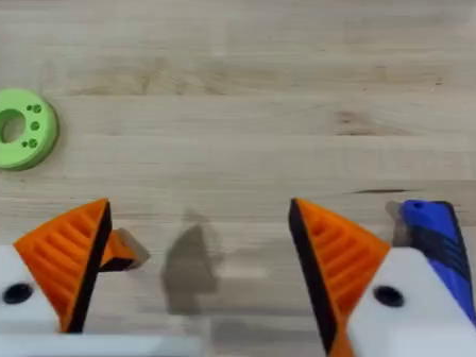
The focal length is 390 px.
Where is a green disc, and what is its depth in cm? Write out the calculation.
Position in the image: (17, 154)
Edges: (13, 89), (13, 169)
Size in pixels = 169 - 89 = 80 px
Real size ≈ 8.7 cm
Distance = focal length × real size / size in pixels = 390 × 8.7 / 80 = 42.4 cm
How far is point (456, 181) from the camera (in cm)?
38.2
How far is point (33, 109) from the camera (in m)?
0.410
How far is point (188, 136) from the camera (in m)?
0.412
